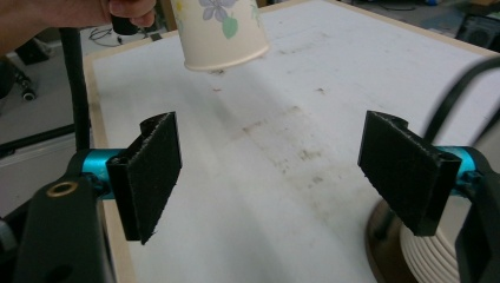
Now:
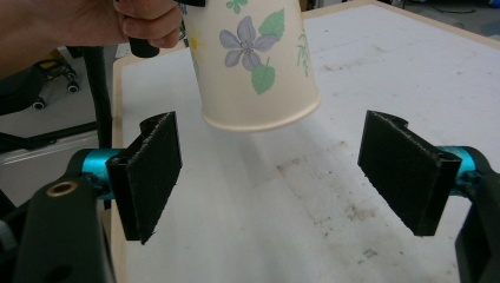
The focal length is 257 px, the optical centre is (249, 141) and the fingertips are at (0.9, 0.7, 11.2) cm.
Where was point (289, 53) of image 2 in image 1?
[245, 10]
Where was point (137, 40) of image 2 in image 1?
[120, 19]
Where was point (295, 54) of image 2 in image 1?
[249, 11]
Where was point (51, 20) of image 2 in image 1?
[42, 3]
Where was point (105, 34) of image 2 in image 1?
[90, 16]
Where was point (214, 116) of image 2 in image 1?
[195, 62]
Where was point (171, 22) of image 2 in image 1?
[149, 4]
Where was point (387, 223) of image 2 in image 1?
[330, 159]
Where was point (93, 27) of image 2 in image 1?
[80, 9]
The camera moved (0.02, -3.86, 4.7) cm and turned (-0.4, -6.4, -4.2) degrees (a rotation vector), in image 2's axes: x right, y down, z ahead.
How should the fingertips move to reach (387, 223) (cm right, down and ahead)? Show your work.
Match in image 1: (330, 159)
Lens distortion: small
Corrected for the turn = (330, 159) rotated by (0.4, 6.4, 4.2) degrees = (361, 165)
Shift in y = 165 - 223 = -58 px
Pixels from centre = 165 - 141 = 24 px
Depth = (focal length · move down - pixels from centre · move ahead) / shift = (257 · (-3.86) - 24 · 4.7) / (-58) = (-992.02 - 112.8) / (-58) = -1104.82 / (-58) = 19.0 cm
Right of the camera = (x - centre x) · depth / focal length = (387 - 249) · 19.0 / 257 = 10.2 cm
Down from the camera = (y - centre y) · depth / focal length = (223 - 141) · 19.0 / 257 = 6.1 cm
Offset = (right, down, depth) - fingertips = (10.2, 6.1, 19.0) - (0.9, 0.7, 11.2) = (9.3, 5.4, 7.8) cm
Between the fingers? no
